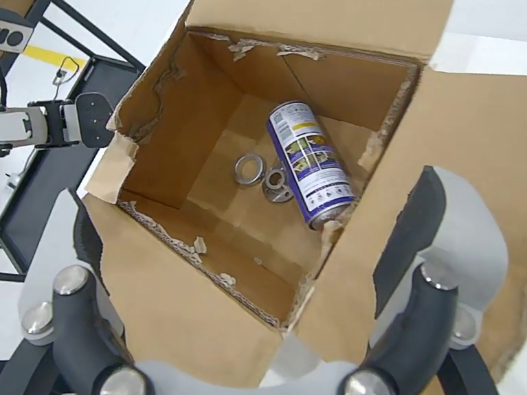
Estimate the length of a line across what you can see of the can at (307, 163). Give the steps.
Physical span ≈ 6.1 cm
Opposite edges: (286, 173), (334, 151)
Span in the image = √((334 - 286)² + (173 - 151)²) = 53 px
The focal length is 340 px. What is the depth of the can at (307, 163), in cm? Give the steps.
Depth = focal length · physical span / span in the image = 340 · 6.1 / 53 = 39.1 cm
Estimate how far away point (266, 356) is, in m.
0.239
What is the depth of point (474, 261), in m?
0.078
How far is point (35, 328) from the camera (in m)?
0.073
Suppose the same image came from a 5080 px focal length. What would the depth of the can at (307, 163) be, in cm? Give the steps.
Depth = focal length · physical span / span in the image = 5080 · 6.1 / 53 = 584.7 cm
